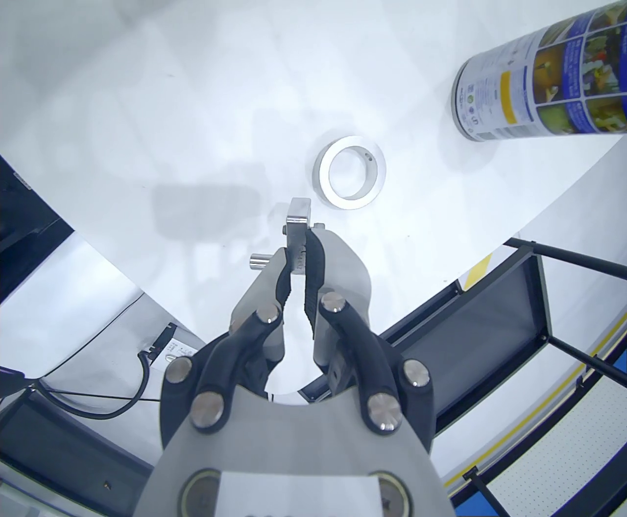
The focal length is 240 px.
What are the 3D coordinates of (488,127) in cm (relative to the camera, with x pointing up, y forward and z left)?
(8.7, 15.5, -12.9)

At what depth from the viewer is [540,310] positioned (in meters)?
0.619

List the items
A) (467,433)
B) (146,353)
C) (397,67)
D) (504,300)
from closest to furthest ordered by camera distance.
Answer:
(397,67)
(504,300)
(146,353)
(467,433)

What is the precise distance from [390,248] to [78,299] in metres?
0.507

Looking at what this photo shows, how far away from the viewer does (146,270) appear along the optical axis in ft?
0.551

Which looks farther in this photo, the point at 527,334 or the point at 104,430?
the point at 104,430

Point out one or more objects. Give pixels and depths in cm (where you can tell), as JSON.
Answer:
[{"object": "short pin", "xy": [257, 262]}, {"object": "small metal block", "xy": [299, 221], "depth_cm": 11.8}]

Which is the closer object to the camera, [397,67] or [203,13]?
[203,13]

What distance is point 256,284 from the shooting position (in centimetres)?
10.2

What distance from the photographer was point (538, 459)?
4.910 feet

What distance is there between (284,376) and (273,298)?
171 mm

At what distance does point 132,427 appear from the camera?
813mm

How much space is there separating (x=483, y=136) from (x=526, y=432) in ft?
8.823

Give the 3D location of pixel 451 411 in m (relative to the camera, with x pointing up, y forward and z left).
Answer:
(-0.478, 0.663, -0.437)

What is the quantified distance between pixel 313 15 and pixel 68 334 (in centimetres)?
58.7

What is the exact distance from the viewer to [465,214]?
206 mm

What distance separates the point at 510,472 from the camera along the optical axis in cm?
154.9

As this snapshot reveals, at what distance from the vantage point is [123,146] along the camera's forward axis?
140 millimetres
